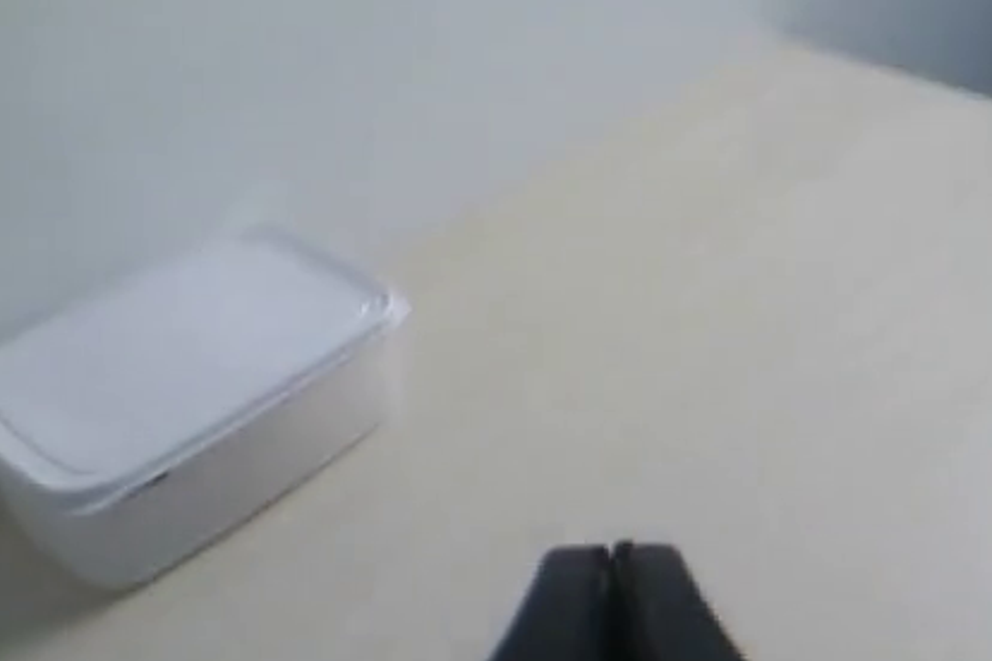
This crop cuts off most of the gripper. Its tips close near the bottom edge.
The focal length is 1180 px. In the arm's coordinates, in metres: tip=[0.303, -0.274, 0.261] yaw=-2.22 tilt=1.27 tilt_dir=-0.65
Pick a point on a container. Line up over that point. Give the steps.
Container: at (176, 398)
Where the gripper would land: below the image
Offset right in the image ≈ -0.187 m
Offset up in the image ≈ 0.316 m
Image right, in the arm's axes = (cos(yaw), sin(yaw)) = (cos(-2.22), sin(-2.22)) = (-0.605, -0.797)
Image up, in the arm's axes = (-sin(yaw), cos(yaw)) = (0.797, -0.605)
Move = offset right · image right + offset up · image up = -0.187 · (-0.605, -0.797) + 0.316 · (0.797, -0.605) = (0.365, -0.042) m
Goal = tip + move = (0.303, -0.274) + (0.365, -0.042) = (0.668, -0.316) m
Length of the move = √(0.365² + (-0.042)²) = 0.367 m
Lined up to begin with (within 0.02 m)? 0.367 ≥ 0.02, so no
